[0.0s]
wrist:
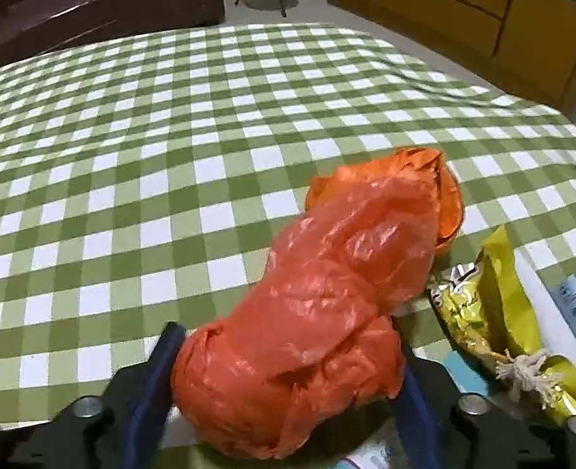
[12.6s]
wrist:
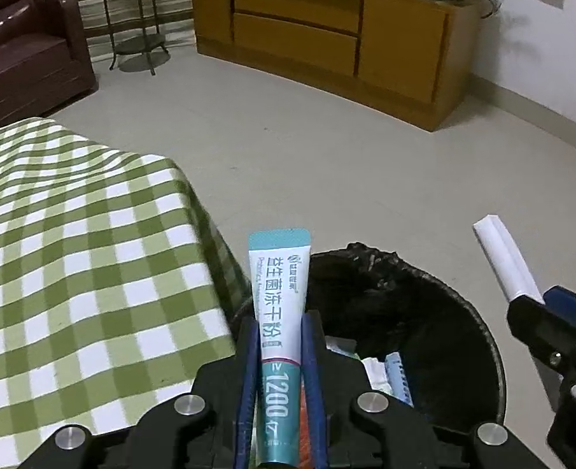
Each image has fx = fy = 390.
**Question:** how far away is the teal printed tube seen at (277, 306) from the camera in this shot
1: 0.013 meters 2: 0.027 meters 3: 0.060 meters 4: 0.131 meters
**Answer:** 4: 0.131 meters

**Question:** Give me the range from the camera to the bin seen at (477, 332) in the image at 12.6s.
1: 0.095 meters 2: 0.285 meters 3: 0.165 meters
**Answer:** 2: 0.285 meters

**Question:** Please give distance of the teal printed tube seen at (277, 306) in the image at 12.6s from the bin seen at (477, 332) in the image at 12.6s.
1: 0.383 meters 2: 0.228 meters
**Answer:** 2: 0.228 meters

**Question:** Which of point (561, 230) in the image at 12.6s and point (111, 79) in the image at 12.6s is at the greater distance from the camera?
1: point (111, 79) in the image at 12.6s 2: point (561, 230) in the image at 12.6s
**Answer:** 1: point (111, 79) in the image at 12.6s

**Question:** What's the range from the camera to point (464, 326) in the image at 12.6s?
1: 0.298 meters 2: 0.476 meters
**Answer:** 1: 0.298 meters

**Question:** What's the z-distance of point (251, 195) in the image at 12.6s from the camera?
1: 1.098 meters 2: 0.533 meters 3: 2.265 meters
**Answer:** 1: 1.098 meters

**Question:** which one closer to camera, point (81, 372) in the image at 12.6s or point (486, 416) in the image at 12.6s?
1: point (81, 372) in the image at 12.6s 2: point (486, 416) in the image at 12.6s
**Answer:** 1: point (81, 372) in the image at 12.6s

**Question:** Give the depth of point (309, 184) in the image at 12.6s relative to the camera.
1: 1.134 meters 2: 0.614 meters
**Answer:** 1: 1.134 meters

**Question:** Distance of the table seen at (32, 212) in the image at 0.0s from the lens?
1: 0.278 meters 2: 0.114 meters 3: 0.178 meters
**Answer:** 3: 0.178 meters

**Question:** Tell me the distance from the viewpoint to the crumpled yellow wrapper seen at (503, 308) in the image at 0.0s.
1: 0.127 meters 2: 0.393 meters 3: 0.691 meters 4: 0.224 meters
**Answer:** 1: 0.127 meters

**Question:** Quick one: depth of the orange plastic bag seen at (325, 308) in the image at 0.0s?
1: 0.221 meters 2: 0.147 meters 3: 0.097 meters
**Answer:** 3: 0.097 meters

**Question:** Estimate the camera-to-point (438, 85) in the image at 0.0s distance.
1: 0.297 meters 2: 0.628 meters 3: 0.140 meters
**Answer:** 1: 0.297 meters

